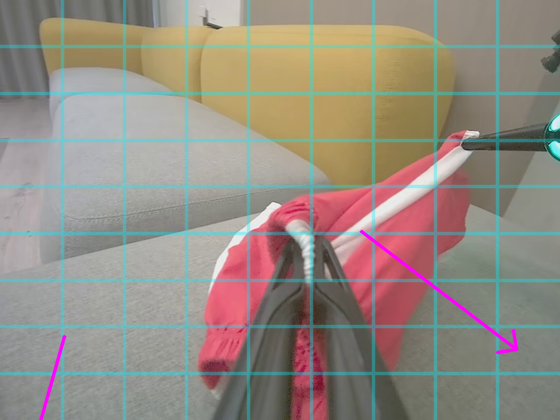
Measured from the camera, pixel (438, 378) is one hundred eighty-seven millimetres away.
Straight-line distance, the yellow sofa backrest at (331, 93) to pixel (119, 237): five hundred eighty-two millimetres.
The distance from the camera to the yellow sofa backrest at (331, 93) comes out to seven hundred thirty-seven millimetres.
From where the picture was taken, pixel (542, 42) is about five hundred eighty-eight millimetres away.
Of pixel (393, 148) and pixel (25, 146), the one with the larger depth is pixel (25, 146).
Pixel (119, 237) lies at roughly four hundred fifty millimetres from the camera.
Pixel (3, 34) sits two thousand four hundred twenty-two millimetres from the camera.
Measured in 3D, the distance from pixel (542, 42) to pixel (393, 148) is four hundred seven millimetres.
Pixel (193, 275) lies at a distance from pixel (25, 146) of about one thousand eight hundred eighty-six millimetres.
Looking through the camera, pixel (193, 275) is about two hundred seventy millimetres away.
